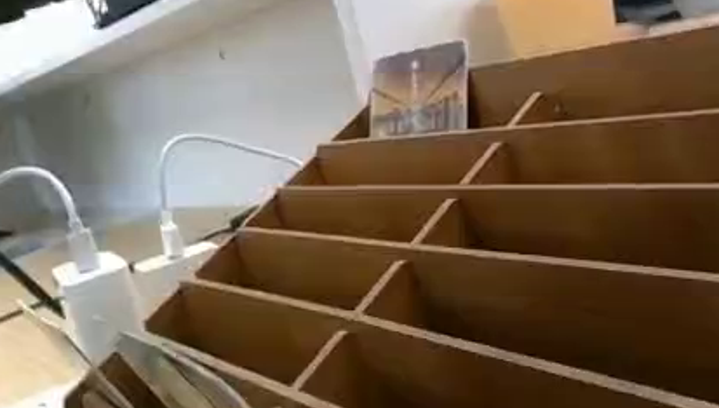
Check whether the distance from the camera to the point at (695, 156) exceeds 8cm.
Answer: yes
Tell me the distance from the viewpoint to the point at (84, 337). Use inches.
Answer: About 13.3in.
